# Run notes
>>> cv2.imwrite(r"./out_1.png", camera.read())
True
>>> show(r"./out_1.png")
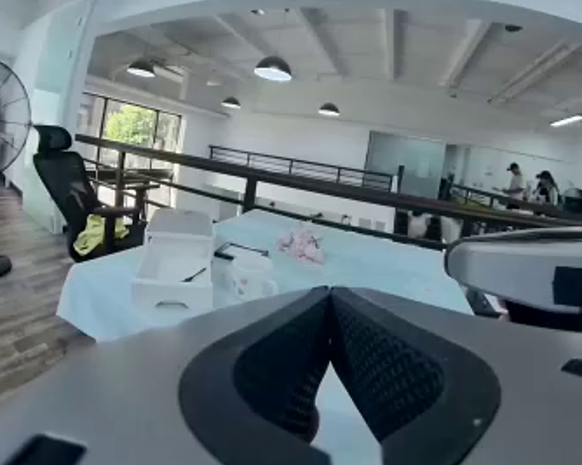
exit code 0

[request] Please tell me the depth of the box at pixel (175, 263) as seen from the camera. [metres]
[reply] about 0.74 m
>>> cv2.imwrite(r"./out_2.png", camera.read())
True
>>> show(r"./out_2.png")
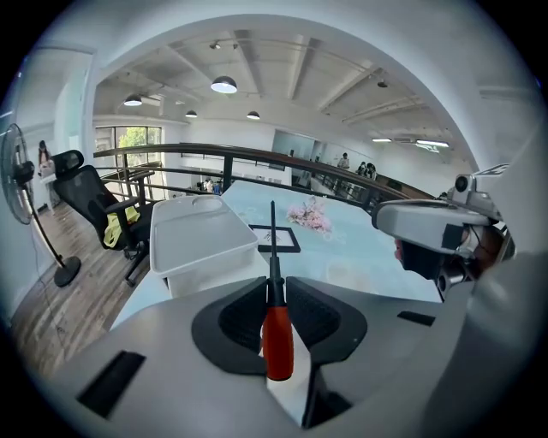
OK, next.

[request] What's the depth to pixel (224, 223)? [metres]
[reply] about 0.29 m
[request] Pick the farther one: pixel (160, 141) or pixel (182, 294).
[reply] pixel (160, 141)
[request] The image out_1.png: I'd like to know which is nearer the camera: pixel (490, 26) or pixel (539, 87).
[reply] pixel (490, 26)
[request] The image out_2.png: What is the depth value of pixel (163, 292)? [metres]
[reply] about 0.16 m
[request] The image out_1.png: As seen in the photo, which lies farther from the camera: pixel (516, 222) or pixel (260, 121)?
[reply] pixel (260, 121)
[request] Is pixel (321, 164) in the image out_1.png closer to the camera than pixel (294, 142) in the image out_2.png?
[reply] no
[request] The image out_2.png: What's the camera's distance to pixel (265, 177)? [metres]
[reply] about 5.49 m
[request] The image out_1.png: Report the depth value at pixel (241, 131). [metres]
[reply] about 6.54 m
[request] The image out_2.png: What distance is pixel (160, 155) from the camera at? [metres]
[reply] about 4.39 m
